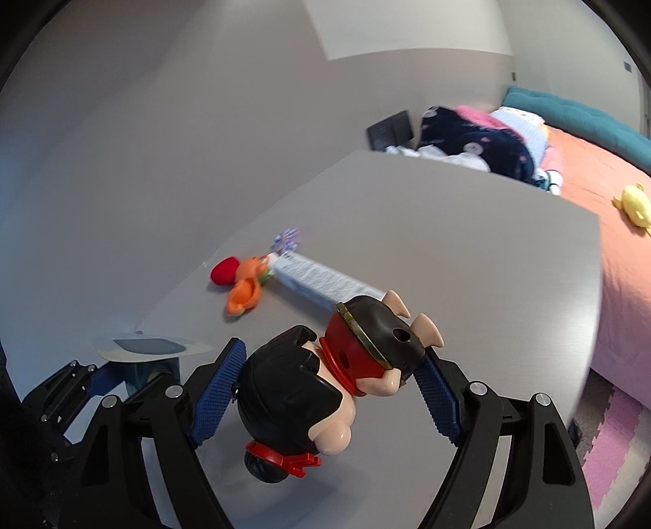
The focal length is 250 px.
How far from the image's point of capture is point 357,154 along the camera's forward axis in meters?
0.49

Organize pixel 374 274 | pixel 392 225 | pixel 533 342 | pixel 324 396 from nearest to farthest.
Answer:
1. pixel 324 396
2. pixel 533 342
3. pixel 374 274
4. pixel 392 225

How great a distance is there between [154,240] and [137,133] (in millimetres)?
166

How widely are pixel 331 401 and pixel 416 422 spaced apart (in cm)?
11.8

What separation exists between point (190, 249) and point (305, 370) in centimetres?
36.1

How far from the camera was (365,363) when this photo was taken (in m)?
0.08

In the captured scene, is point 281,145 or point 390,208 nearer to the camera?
point 390,208

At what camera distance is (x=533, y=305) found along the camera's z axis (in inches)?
6.69

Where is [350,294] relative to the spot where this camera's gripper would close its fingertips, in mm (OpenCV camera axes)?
(20, -20, 86)

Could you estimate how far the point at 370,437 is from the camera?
15.5 centimetres

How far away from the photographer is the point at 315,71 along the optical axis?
1.167 ft

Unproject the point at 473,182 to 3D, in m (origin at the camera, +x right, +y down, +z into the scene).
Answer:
(0.222, -0.138, 0.310)

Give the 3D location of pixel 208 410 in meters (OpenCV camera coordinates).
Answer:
(-0.041, 0.047, 0.070)

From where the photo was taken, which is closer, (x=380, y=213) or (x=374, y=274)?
(x=374, y=274)

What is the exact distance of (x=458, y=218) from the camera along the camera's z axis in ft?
0.89

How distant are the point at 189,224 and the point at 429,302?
35.2 cm

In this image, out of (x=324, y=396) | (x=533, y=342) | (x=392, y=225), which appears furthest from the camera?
(x=392, y=225)

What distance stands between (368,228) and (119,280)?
1.254 feet

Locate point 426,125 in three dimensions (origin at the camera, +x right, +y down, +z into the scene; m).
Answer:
(0.257, -0.380, 0.520)

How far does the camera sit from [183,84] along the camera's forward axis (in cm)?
23.8

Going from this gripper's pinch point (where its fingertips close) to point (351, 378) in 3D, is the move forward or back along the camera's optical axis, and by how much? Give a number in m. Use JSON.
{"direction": "back", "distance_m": 0.044}

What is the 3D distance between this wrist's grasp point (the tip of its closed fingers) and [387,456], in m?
0.10

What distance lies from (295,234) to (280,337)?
0.801 ft

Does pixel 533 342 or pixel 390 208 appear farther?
pixel 390 208

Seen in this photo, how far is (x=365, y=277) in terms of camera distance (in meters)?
0.26

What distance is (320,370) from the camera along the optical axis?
0.09m

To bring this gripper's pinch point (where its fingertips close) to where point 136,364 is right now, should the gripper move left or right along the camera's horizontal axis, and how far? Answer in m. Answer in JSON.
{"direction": "left", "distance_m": 0.105}
